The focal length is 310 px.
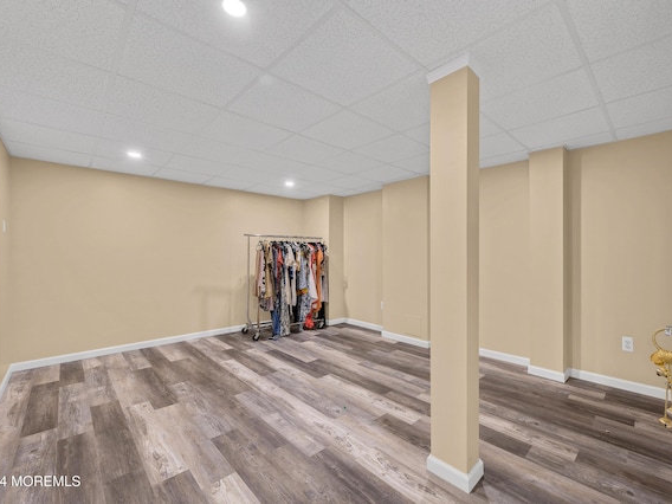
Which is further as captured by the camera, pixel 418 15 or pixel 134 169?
pixel 134 169

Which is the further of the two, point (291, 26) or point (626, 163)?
point (626, 163)

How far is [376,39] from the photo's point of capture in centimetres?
154

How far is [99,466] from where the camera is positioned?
6.13 ft

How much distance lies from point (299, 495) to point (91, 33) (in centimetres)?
250

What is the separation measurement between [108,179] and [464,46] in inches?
166

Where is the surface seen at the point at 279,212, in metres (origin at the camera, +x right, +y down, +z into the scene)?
(-0.99, -0.71, 5.60)

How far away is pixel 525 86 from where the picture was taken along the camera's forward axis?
1924 millimetres

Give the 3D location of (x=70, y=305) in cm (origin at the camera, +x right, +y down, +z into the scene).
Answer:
(-307, 62, 370)

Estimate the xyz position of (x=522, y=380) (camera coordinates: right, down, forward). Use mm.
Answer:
(1826, 1256, 3017)

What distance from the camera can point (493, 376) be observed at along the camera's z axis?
314cm

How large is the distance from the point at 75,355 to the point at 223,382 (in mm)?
2019

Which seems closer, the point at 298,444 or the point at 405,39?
the point at 405,39

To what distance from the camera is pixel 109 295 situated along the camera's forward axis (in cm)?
395

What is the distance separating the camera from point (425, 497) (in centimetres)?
158

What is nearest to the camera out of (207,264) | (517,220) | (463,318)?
(463,318)

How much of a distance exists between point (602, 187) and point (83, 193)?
5.57 m

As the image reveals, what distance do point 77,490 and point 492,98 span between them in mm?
3359

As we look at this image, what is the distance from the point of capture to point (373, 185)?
186 inches

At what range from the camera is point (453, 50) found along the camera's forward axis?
5.26 feet

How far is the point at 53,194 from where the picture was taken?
3609 mm

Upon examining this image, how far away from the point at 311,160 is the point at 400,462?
286 cm

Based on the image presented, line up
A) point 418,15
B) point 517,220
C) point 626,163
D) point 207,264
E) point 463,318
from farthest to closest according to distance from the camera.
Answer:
point 207,264, point 517,220, point 626,163, point 463,318, point 418,15
